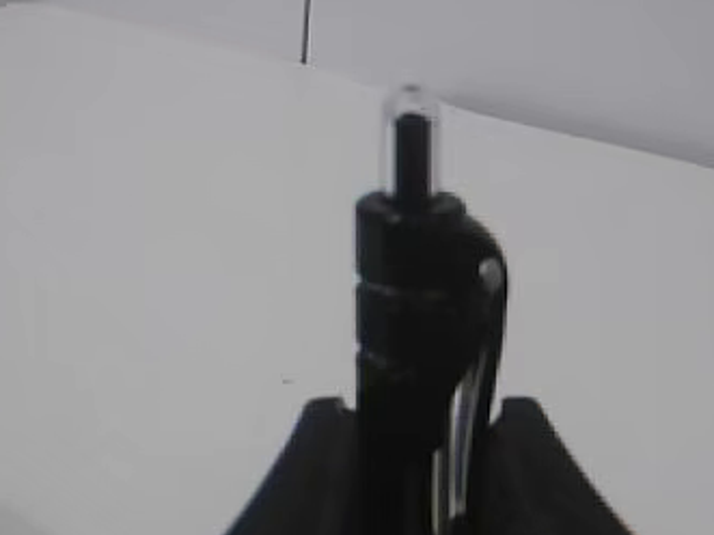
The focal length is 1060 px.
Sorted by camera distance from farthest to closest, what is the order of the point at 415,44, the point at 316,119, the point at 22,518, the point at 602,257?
the point at 415,44 > the point at 316,119 > the point at 602,257 > the point at 22,518

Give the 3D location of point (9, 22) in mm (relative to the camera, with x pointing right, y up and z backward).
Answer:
(-301, 214, -937)

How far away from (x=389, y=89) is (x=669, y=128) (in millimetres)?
227

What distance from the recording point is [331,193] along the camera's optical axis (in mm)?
652

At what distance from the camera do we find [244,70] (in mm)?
870

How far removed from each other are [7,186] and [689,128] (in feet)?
1.548

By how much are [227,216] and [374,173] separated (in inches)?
4.64

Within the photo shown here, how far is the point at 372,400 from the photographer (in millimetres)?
112

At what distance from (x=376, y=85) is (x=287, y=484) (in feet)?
2.588

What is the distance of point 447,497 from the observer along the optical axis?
0.115 m

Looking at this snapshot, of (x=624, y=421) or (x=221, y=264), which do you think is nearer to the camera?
(x=624, y=421)

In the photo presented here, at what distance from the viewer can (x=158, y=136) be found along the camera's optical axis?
716 mm

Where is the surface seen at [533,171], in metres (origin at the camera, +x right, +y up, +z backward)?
(0.121, 0.066, -0.716)

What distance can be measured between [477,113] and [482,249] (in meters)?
0.747

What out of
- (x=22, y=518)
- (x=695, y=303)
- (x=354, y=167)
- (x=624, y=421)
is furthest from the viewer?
(x=354, y=167)

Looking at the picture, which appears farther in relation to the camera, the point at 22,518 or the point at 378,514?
the point at 22,518

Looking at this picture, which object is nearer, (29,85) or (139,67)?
(29,85)

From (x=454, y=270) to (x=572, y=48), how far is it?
0.713 m

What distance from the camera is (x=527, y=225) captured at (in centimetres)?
63.2

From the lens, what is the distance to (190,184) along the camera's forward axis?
649mm

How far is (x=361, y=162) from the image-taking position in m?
0.705

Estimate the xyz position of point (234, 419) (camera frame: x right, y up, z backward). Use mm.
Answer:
(-49, -61, -436)

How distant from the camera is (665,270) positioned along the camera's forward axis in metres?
0.591
